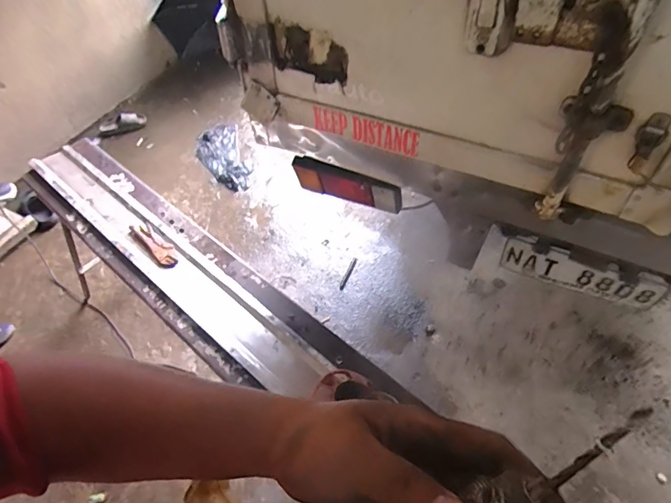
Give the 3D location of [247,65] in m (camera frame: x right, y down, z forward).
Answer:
(-0.206, -0.435, 1.032)

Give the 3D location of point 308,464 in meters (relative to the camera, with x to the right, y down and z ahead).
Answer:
(-0.015, 0.116, 0.239)

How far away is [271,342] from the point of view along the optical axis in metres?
1.126

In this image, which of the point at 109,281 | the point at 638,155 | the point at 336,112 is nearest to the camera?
the point at 638,155

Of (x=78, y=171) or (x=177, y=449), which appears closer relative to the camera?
(x=177, y=449)

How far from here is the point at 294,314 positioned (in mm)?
1179

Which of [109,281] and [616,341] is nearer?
[616,341]

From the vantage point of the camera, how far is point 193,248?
1.310 meters

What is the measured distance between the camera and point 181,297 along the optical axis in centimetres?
132.2

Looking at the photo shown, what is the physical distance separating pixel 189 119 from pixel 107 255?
1620 mm

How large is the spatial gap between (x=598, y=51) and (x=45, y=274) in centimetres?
192.9

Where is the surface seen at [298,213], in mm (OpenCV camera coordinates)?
(-172, -179, 2057)

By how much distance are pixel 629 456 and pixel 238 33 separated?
170.7cm

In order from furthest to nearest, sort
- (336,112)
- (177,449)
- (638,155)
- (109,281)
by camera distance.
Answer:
(109,281) → (336,112) → (638,155) → (177,449)

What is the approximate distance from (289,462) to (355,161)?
0.926 metres

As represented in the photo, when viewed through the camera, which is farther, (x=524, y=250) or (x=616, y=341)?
(x=616, y=341)

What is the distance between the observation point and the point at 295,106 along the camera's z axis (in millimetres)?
1040

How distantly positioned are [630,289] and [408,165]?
0.642 meters

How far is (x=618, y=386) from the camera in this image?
150.3 cm

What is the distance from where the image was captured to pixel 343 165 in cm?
113.6

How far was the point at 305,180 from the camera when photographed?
1.316 metres

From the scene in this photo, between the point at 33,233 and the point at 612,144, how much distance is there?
216.5 cm

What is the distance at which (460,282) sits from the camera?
1778mm
